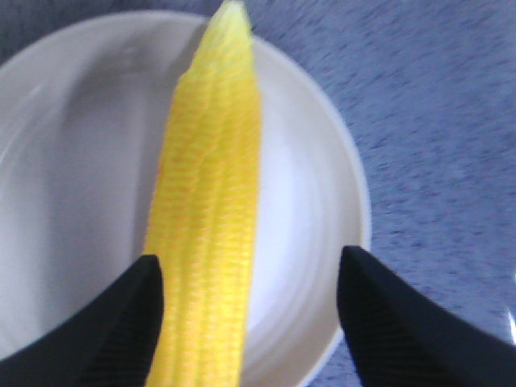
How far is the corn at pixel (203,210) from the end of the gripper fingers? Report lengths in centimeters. approx. 5 cm
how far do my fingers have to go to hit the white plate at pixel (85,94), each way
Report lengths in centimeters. 8 cm to the left, 4 cm up and 9 cm forward
